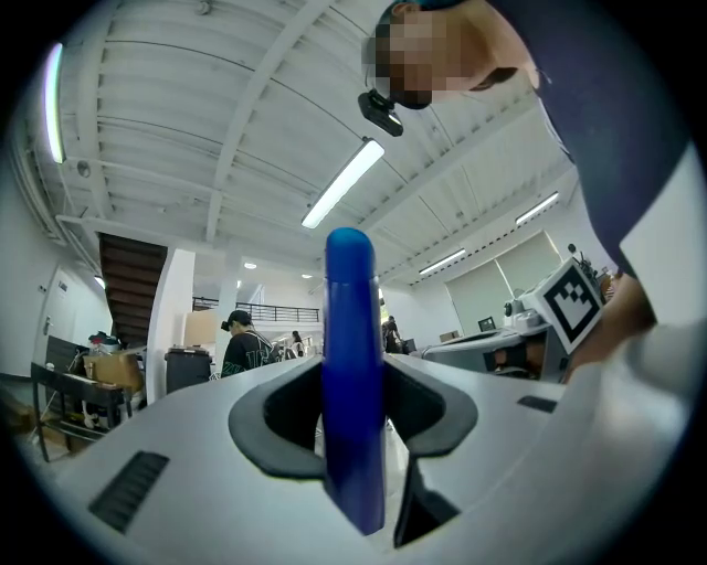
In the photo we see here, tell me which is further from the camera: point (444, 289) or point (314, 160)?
point (444, 289)

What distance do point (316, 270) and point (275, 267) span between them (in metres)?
0.740

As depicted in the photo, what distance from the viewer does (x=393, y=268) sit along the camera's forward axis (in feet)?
13.211

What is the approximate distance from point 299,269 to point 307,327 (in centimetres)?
564.0

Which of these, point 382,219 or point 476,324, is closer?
point 382,219

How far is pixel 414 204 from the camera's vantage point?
7.240ft

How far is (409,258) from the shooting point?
12.232ft

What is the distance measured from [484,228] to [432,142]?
231.7cm

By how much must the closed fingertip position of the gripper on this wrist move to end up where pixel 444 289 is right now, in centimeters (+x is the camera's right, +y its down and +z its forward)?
(284.5, 35.7, 458.9)

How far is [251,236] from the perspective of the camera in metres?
2.193

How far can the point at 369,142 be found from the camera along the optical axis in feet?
3.624

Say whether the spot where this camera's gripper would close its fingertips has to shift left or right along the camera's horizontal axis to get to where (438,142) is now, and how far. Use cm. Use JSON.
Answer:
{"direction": "right", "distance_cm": 92.0}

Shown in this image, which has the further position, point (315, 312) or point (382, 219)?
point (315, 312)

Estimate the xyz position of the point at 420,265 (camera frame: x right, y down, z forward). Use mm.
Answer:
(1586, -253, 3662)

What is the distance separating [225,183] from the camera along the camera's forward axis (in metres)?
1.355

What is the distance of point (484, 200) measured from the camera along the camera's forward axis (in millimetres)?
2250

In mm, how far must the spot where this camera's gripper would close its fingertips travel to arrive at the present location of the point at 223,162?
1819

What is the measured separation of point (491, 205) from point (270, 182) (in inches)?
140.12

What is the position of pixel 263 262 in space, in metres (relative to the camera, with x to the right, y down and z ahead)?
(-1.354, -0.220, 2.382)

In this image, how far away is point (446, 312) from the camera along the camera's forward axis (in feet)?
15.018

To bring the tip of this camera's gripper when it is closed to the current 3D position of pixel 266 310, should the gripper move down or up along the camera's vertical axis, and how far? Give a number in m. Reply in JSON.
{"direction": "down", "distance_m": 1.464}

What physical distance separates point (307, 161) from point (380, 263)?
8.624 ft

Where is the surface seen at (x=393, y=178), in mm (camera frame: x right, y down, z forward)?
(502, -1167, 1774)

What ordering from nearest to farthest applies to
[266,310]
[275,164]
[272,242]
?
1. [275,164]
2. [272,242]
3. [266,310]

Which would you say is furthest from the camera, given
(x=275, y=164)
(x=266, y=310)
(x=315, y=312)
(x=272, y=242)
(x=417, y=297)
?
(x=315, y=312)

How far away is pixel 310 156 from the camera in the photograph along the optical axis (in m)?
1.390

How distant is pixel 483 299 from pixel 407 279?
7.627 ft
